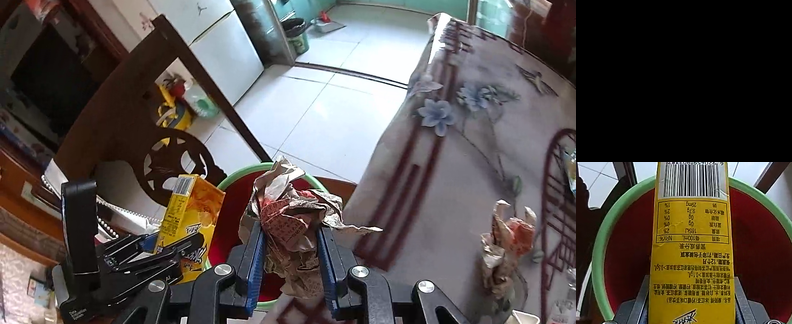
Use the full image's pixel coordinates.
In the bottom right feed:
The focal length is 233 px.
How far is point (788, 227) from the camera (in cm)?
26.9
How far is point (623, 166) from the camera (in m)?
0.430
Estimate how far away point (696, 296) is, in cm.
9.0
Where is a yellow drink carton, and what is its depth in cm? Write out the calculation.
Pixel: (692, 274)
Edges: (649, 292), (734, 293)
Size in the image = √((734 − 649)² + (293 − 292)²) = 85 px
Physical size ≈ 3.5 cm
Depth = focal length × physical size ÷ size in the image = 233 × 3.5 ÷ 85 = 9.6 cm
